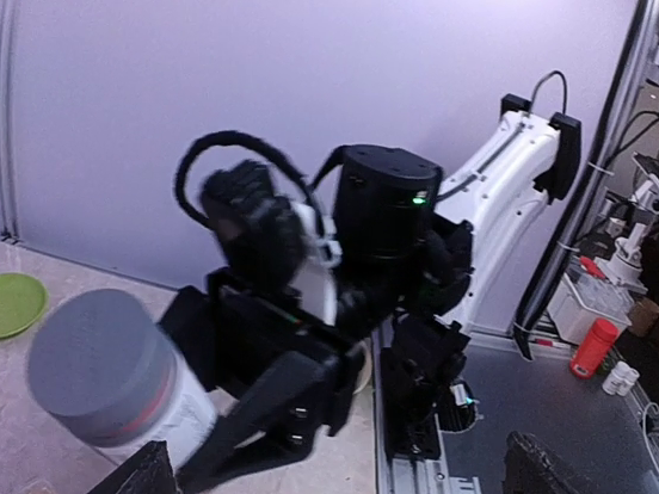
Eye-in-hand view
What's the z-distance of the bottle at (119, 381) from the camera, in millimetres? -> Approximately 110 millimetres.
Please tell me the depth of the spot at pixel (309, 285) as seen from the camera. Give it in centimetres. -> Roughly 19.8 centimetres from the viewpoint.
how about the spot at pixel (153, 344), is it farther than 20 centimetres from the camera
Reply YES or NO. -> NO
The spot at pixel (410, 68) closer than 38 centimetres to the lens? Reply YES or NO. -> NO
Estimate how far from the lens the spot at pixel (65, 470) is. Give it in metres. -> 0.330 metres.
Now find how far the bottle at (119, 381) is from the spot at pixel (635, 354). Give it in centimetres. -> I'd say 320.1 centimetres.
